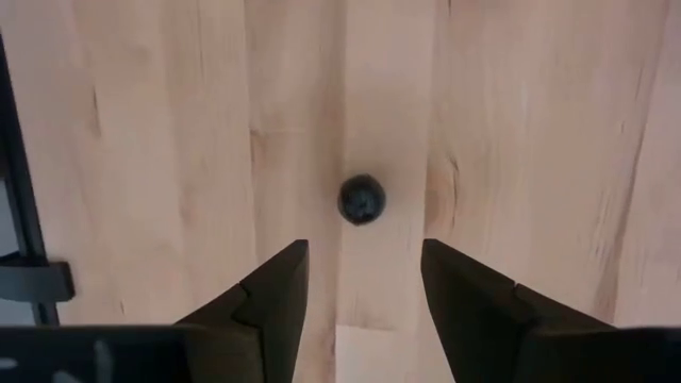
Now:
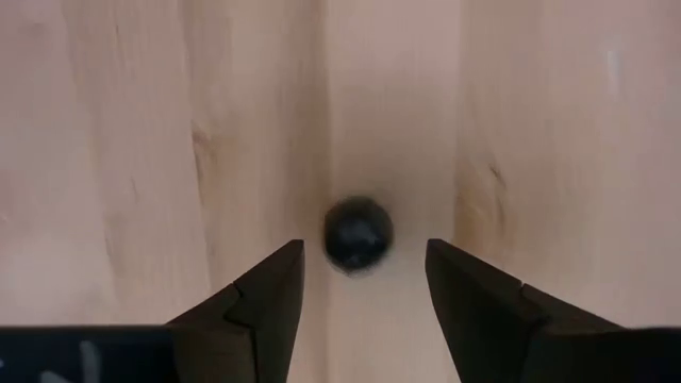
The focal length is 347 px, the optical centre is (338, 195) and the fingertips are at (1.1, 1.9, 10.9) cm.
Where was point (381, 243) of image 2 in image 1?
[377, 206]
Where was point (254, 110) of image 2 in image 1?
[294, 110]
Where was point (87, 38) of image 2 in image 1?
[178, 61]
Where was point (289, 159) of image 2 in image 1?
[316, 147]
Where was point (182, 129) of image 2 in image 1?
[242, 126]
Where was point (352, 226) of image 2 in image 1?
[358, 194]
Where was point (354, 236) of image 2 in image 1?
[360, 201]
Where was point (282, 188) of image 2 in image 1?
[310, 168]
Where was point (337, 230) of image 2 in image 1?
[348, 196]
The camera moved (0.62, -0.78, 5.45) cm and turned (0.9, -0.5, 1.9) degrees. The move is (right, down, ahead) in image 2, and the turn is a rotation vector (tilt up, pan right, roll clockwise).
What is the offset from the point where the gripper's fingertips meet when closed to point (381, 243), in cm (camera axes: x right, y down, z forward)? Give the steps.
Match in image 1: (377, 206)
Lens distortion: small
With the camera's turn undone = (377, 206) rotated by (-0.9, 0.5, -1.9) degrees = (381, 210)
Shift in y = 210 - 243 = -33 px
Pixels from centre = 210 - 195 = 15 px
Depth = (focal length * move down - pixels from centre * move ahead) / shift = (347 * (-0.78) - 15 * 5.45) / (-33) = (-270.66 - 81.75) / (-33) = -352.41 / (-33) = 10.7 cm
Right of the camera = (x - centre x) * depth / focal length = (381 - 338) * 10.7 / 347 = 1.3 cm
Down from the camera = (y - centre y) * depth / focal length = (243 - 195) * 10.7 / 347 = 1.5 cm
From the fingertips = (right, down, depth) - fingertips = (1.3, 1.5, 10.7) - (1.1, 1.9, 10.9) = (0.2, -0.4, -0.2) cm
Between the fingers? yes
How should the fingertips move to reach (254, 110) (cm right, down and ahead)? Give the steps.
Match in image 1: (294, 110)
Lens distortion: small
With the camera's turn undone = (294, 110) rotated by (-0.9, 0.5, -1.9) degrees = (295, 117)
Shift in x = 295 - 254 = 41 px
Pixels from centre = 295 - 338 = -43 px
Depth = (focal length * move right - pixels from centre * move ahead) / shift = (347 * 0.62 - (-43) * 5.45) / 41 = (215.14 - (-234.35)) / 41 = 449.49 / 41 = 11.0 cm
Right of the camera = (x - centre x) * depth / focal length = (254 - 338) * 11.0 / 347 = -2.7 cm
Down from the camera = (y - centre y) * depth / focal length = (110 - 195) * 11.0 / 347 = -2.7 cm
From the fingertips = (right, down, depth) - fingertips = (-2.7, -2.7, 11.0) - (1.1, 1.9, 10.9) = (-3.8, -4.6, 0.1) cm
Between the fingers? no
